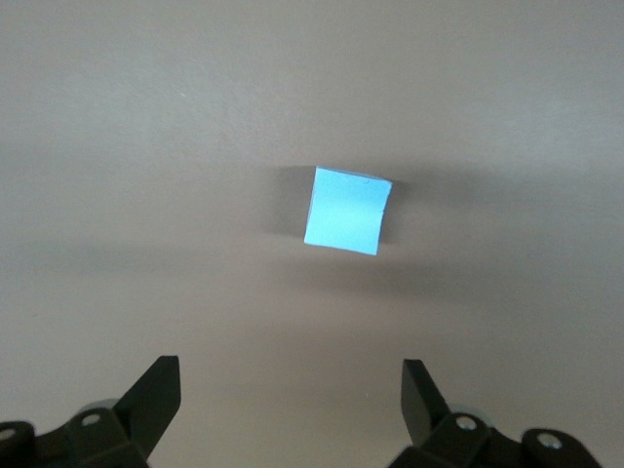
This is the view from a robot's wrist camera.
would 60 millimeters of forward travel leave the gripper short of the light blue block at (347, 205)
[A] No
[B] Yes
[B]

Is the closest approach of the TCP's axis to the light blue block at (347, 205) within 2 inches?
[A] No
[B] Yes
[A]

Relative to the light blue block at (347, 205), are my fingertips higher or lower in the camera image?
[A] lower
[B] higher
[A]

